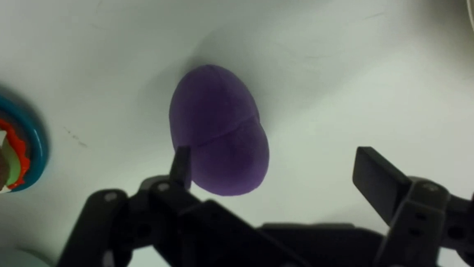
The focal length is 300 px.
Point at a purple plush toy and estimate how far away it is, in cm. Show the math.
Position in the image: (220, 131)
Edges: (196, 67), (237, 195)
Size in the image = √((237 - 196)² + (195 - 67)²) = 134 px
Real size ≈ 8.5 cm
Distance from the camera = focal length × real size / size in the image = 300 × 8.5 / 134 = 19.0 cm
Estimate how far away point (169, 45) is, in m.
0.223
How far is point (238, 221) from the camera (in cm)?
9.0
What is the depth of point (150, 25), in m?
0.220
